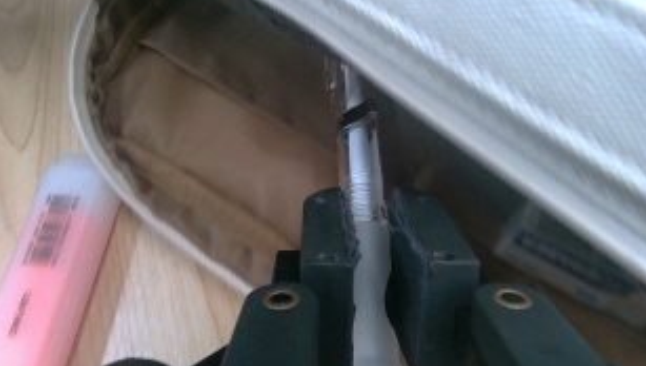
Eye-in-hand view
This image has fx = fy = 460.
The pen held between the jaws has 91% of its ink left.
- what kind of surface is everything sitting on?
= light wood-grain surface
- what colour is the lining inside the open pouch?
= brown / tan
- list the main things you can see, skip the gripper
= pen, open fabric pouch, highlighter, partly hidden item in the pouch
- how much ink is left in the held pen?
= 91%
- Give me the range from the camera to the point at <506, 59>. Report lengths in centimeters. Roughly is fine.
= 8
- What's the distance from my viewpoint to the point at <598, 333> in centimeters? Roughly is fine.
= 12
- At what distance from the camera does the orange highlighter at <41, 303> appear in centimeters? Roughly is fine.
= 13
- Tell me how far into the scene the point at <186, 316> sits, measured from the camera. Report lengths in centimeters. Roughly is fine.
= 14
